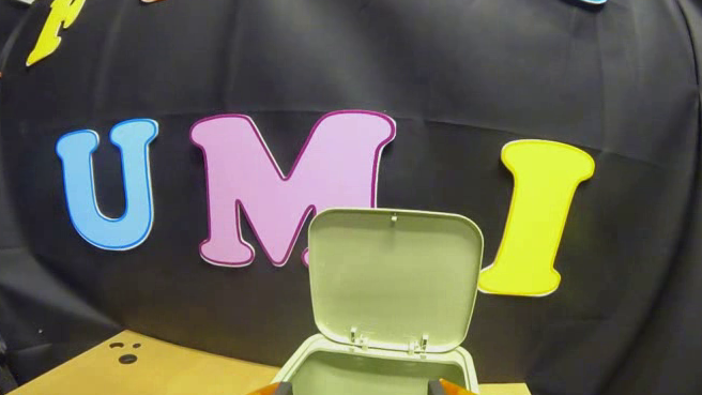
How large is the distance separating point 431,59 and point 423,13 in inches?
3.78

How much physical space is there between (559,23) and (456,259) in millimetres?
490

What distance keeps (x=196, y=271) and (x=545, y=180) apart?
65.1 cm

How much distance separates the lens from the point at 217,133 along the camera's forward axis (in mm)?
543

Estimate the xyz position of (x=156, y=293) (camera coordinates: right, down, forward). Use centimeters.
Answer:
(-43.9, 22.9, 65.4)

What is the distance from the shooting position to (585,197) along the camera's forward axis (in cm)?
46.7

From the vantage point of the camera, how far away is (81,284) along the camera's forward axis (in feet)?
2.231

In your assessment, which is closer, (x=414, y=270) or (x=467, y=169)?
(x=414, y=270)

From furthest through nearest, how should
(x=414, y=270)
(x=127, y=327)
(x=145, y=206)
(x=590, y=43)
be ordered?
1. (x=127, y=327)
2. (x=145, y=206)
3. (x=590, y=43)
4. (x=414, y=270)

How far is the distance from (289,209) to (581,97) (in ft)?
1.719

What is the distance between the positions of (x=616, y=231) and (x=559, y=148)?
0.206 meters

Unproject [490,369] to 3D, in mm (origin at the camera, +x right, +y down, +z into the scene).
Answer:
(281, 380, 563)

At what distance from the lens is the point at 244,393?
1.914ft

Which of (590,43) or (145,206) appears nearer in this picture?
(590,43)

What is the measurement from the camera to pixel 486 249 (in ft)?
1.682

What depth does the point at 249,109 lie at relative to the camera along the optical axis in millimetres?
532

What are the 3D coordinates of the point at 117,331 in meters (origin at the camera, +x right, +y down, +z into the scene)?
(-0.707, 0.420, 0.776)

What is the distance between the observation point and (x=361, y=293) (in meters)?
0.381

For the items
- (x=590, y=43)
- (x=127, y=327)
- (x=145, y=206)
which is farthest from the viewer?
(x=127, y=327)

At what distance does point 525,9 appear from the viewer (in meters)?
0.436

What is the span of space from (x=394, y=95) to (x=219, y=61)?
30.6cm

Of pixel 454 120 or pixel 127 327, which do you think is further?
pixel 127 327

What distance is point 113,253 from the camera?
0.636m
